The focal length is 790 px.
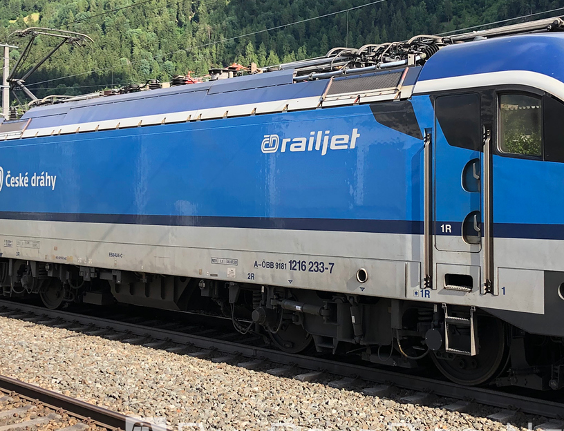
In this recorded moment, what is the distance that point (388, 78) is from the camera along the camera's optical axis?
893cm

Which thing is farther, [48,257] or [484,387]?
[48,257]

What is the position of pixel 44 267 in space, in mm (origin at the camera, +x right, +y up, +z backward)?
(-4442, -972, -15431)

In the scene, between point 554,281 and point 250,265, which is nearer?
point 554,281

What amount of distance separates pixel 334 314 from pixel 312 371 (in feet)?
2.49

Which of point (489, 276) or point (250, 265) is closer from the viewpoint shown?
point (489, 276)

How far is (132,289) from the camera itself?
1364 centimetres

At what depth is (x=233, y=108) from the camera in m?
11.0

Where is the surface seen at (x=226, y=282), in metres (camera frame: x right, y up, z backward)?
(-0.80, -0.97, -11.67)

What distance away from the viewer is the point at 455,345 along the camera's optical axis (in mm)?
8220

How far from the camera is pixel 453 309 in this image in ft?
26.9

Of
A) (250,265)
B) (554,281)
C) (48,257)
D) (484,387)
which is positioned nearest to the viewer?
(554,281)

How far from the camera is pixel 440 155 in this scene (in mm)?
8169

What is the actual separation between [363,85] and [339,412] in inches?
145

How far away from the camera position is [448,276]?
8.14m

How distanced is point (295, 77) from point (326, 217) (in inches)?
78.4

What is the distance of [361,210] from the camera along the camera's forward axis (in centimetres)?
900

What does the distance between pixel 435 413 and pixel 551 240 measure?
2096 millimetres

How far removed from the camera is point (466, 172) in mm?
7965

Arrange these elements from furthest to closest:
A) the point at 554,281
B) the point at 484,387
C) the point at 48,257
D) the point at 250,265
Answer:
the point at 48,257 > the point at 250,265 > the point at 484,387 > the point at 554,281

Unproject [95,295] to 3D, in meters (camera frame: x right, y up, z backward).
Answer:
(-3.34, -1.44, -14.68)

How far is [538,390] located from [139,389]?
450 cm

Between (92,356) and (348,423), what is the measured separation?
16.3ft
